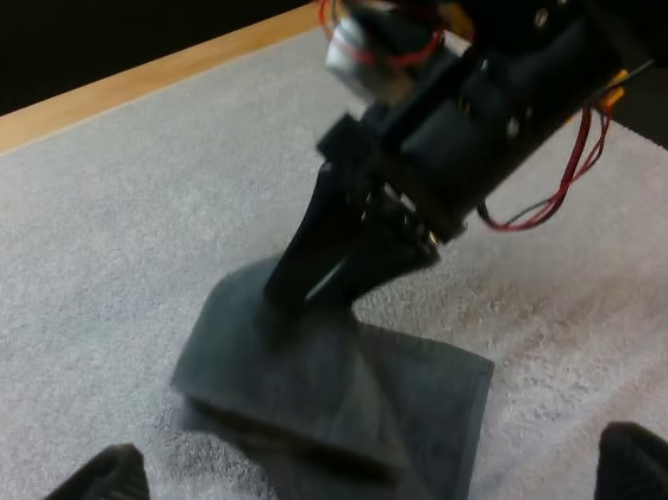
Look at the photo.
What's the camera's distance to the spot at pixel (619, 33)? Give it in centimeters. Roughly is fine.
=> That's 25 centimeters.
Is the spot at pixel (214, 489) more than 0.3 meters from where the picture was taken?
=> yes
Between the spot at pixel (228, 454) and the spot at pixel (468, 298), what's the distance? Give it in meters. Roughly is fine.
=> Best guess: 0.21 meters.
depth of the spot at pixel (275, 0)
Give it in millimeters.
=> 843 millimeters.
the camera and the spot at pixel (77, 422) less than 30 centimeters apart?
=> no
